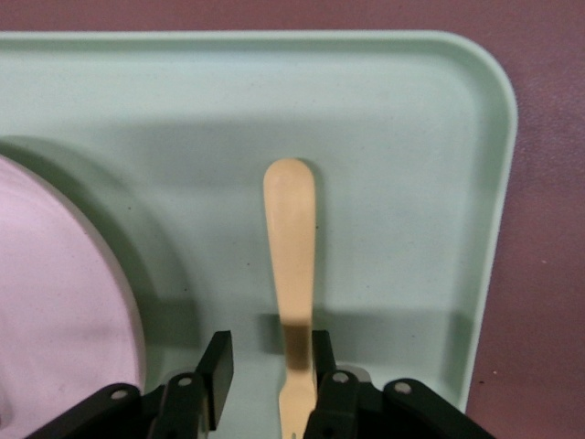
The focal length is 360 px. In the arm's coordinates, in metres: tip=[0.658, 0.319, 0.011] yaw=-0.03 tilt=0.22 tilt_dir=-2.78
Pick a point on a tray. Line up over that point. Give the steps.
Tray: at (159, 130)
Spot straight below the gripper: (276, 339)
Offset right in the picture ≈ -0.051 m
Offset up in the picture ≈ 0.100 m
Picture right, in the arm's axes = (cos(yaw), sin(yaw)) = (cos(-0.03), sin(-0.03)) = (1.000, -0.030)
Picture up, in the arm's axes = (-sin(yaw), cos(yaw)) = (0.030, 1.000)
Move = offset right * picture right + offset up * picture up = -0.051 * (1.000, -0.030) + 0.100 * (0.030, 1.000) = (-0.048, 0.102) m
Goal = tip + move = (0.658, 0.319) + (-0.048, 0.102) = (0.610, 0.421) m
Distance to move = sqrt((-0.048)^2 + 0.102^2) = 0.113 m
Lined up to begin with (within 0.02 m)? 0.113 >= 0.02, so no
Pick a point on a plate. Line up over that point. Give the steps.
Plate: at (71, 333)
Spot straight below the gripper: (276, 339)
Offset right in the picture ≈ -0.112 m
Offset up in the picture ≈ -0.005 m
Picture right, in the arm's axes = (cos(yaw), sin(yaw)) = (cos(-0.03), sin(-0.03)) = (1.000, -0.030)
Picture up, in the arm's axes = (-sin(yaw), cos(yaw)) = (0.030, 1.000)
Move = offset right * picture right + offset up * picture up = -0.112 * (1.000, -0.030) + (-0.005) * (0.030, 1.000) = (-0.112, -0.002) m
Goal = tip + move = (0.658, 0.319) + (-0.112, -0.002) = (0.546, 0.317) m
Distance to move = sqrt((-0.112)^2 + (-0.002)^2) = 0.112 m
Lined up to begin with (within 0.02 m)? 0.112 >= 0.02, so no
